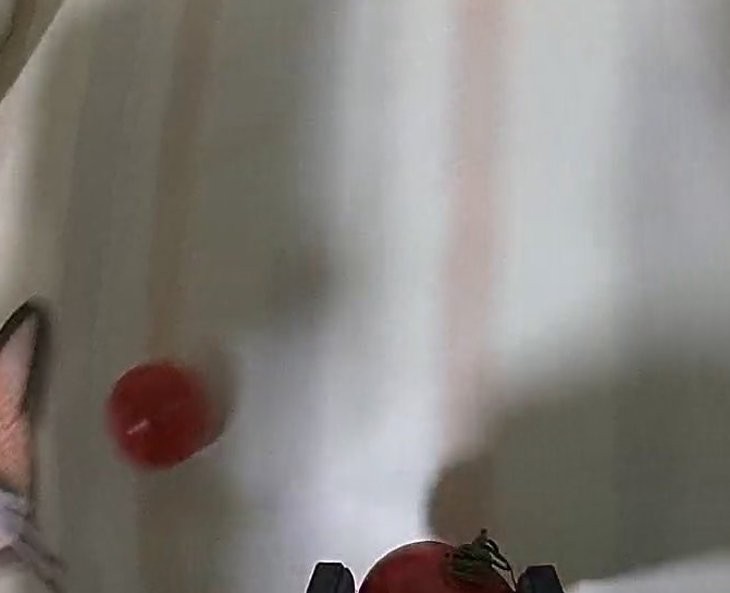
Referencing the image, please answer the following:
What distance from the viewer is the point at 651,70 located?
13.6cm

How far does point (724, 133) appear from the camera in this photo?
0.423 feet

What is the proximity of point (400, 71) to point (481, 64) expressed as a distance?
2.0cm

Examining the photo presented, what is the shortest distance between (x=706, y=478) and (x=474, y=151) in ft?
0.288

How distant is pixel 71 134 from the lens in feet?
0.670

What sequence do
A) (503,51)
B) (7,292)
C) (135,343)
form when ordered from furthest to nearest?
(7,292) > (135,343) > (503,51)

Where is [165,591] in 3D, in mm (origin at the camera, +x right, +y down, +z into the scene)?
(-58, 81, 172)

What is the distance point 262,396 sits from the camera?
0.540ft

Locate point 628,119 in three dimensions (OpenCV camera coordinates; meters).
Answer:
(0.056, -0.041, 0.137)

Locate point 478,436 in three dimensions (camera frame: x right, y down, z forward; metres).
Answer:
(0.025, 0.030, 0.143)

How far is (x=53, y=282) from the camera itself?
200 mm

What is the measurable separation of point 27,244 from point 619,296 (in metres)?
0.183

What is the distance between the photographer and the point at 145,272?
184mm

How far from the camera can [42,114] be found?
21.2cm

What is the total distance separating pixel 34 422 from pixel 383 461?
0.123m

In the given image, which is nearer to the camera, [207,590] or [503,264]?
[503,264]

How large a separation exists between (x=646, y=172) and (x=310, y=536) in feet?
0.377

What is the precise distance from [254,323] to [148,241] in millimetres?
44

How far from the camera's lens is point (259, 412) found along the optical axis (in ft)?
0.539

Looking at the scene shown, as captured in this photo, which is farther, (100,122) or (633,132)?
(100,122)

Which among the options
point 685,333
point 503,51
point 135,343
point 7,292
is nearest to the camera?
point 685,333

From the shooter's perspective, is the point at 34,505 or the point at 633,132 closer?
the point at 633,132

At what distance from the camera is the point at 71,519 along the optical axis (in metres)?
0.189
